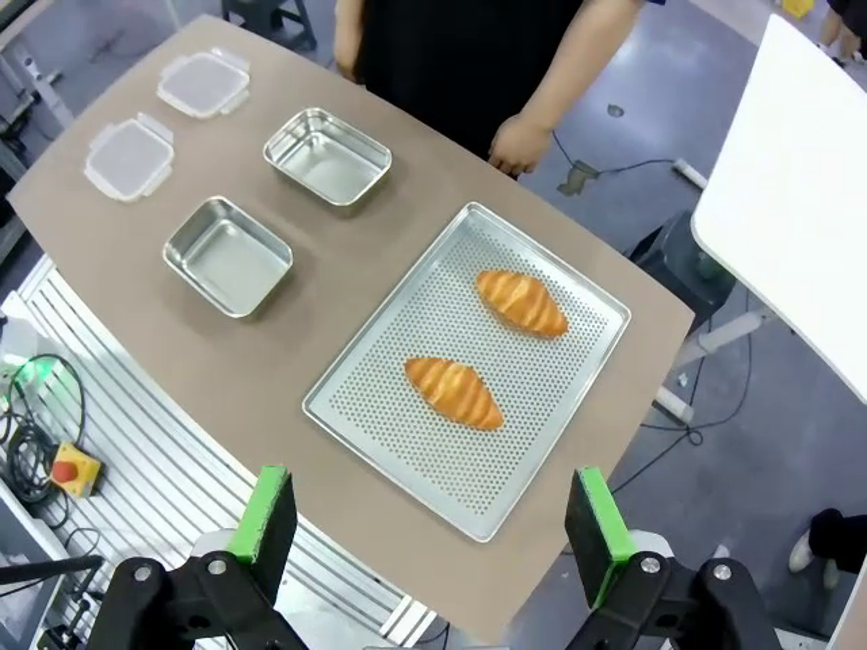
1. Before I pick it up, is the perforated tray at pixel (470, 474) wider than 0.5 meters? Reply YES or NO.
NO
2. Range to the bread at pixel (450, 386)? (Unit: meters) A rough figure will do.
0.62
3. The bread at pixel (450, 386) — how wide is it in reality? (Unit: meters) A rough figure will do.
0.07
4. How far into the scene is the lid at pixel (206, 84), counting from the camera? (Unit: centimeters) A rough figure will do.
79
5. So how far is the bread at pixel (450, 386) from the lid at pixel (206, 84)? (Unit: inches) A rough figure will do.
29
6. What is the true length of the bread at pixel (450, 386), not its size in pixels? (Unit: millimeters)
129
